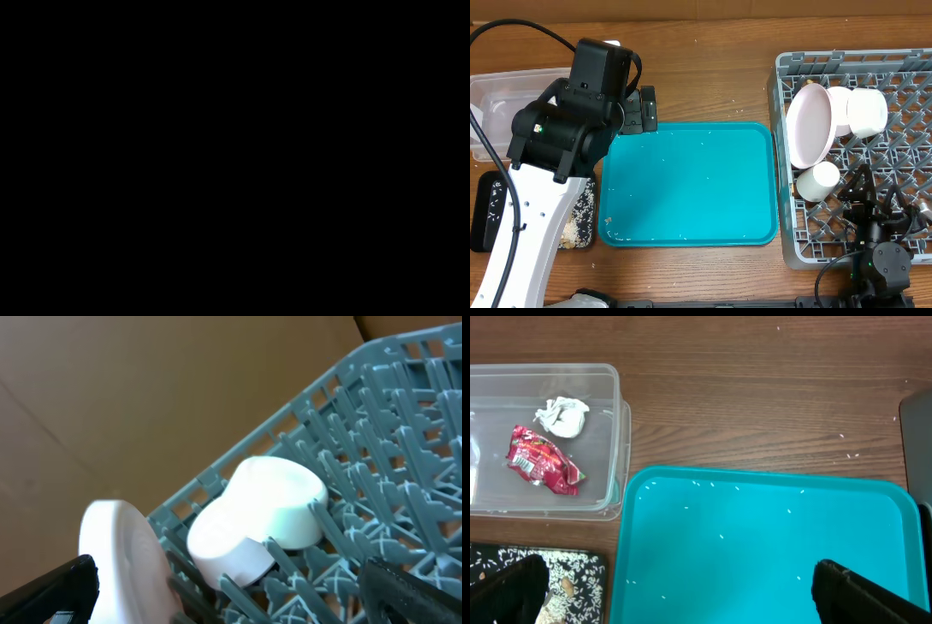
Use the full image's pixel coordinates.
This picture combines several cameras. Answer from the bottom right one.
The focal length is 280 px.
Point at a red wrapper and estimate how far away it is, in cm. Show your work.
Pixel: (543, 461)
Edges: (510, 444), (576, 483)
Size in pixels = sqrt((576 - 510)^2 + (483 - 444)^2) = 77 px
True size ≈ 11.3 cm
Distance = focal length * true size / size in pixels = 280 * 11.3 / 77 = 41.1 cm
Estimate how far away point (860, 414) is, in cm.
43.2
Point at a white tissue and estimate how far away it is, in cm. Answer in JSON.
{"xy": [564, 415], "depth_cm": 41.3}
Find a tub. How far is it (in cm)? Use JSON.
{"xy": [616, 419], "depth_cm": 33.6}
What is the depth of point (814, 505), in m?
0.402
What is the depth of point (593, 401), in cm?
42.5
